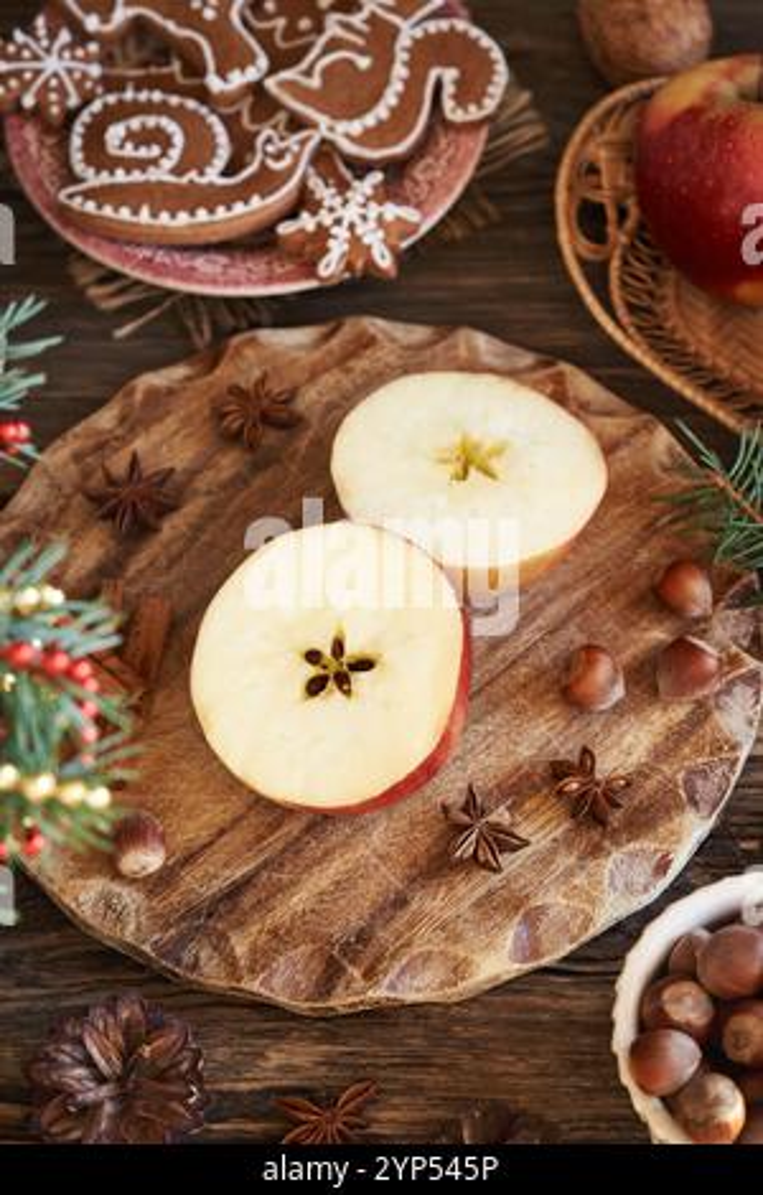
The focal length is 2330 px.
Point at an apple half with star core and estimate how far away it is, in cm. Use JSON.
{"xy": [334, 669], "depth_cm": 62.3}
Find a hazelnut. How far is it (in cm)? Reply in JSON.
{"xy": [710, 1109], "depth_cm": 57.1}
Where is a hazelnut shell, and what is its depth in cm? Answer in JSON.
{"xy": [665, 1061], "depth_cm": 57.5}
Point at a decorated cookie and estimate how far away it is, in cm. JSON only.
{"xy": [176, 171], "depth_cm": 71.6}
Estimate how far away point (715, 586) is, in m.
0.666
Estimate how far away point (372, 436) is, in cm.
65.8
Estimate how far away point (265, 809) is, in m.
0.637
